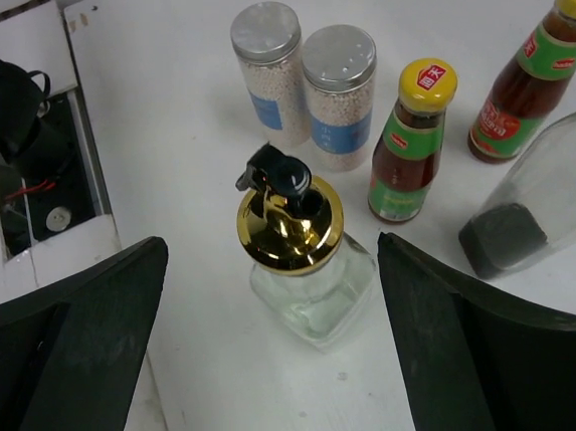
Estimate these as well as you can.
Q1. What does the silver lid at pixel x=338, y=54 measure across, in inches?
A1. 2.2 inches

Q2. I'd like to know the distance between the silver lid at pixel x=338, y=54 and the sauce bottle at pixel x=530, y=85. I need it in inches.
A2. 5.9 inches

